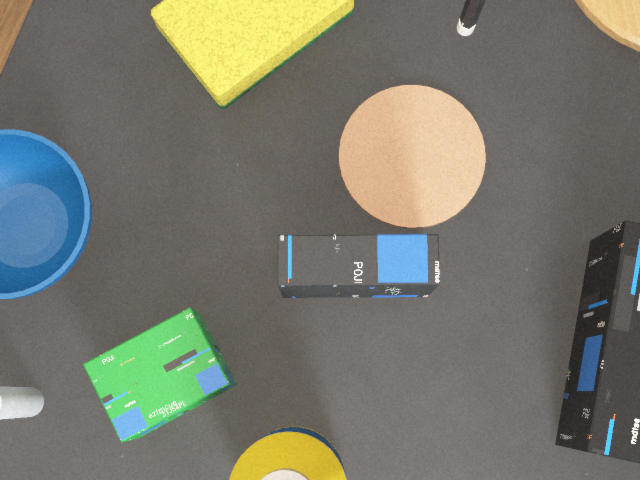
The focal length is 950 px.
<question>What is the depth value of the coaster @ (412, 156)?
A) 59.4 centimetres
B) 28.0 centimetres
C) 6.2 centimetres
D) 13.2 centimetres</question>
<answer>A</answer>
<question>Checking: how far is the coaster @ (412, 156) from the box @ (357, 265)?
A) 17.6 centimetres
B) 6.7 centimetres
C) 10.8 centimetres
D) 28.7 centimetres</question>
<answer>C</answer>
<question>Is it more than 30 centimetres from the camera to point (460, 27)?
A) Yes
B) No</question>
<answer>A</answer>
